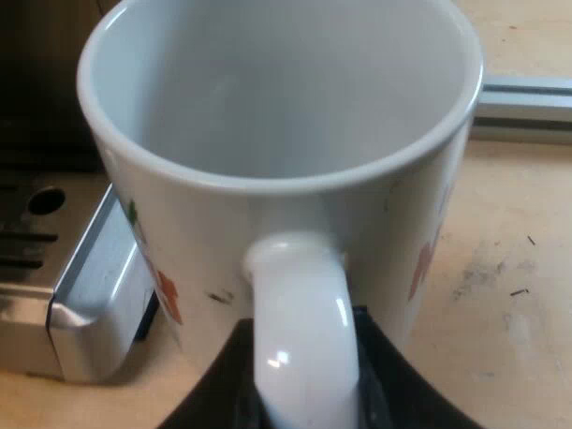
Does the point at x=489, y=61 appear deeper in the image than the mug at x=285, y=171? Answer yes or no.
yes
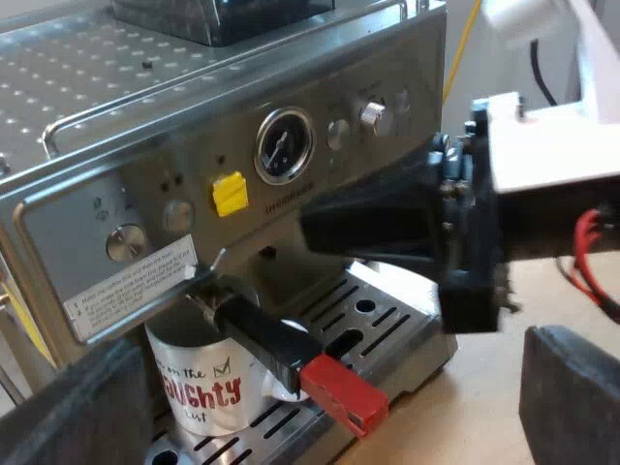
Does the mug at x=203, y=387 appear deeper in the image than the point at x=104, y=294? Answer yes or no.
yes
